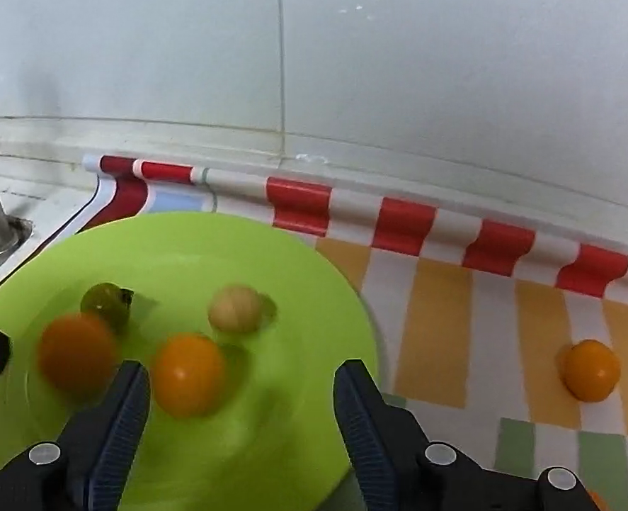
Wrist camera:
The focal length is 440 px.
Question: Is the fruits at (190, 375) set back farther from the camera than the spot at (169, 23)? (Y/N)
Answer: N

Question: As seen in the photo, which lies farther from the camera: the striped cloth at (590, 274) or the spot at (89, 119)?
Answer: The spot at (89, 119)

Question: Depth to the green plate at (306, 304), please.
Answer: 23 centimetres

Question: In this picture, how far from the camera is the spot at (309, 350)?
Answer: 21 centimetres

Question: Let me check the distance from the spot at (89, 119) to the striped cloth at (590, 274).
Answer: 40 centimetres

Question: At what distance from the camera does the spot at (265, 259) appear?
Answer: 26 centimetres

